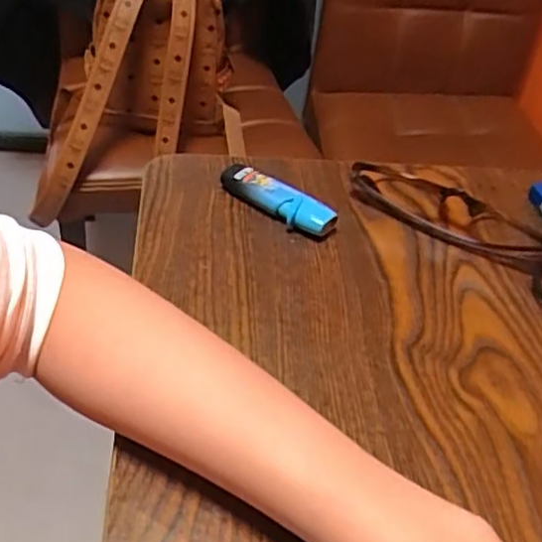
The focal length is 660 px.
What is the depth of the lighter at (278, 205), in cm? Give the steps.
Opposite edges: (221, 172), (333, 228)
Actual size ≈ 8.1 cm
Apparent size = √((333 − 221)² + (228 − 172)²) = 125 px
Distance from the camera = focal length × actual size ÷ apparent size = 660 × 8.1 ÷ 125 = 42.8 cm
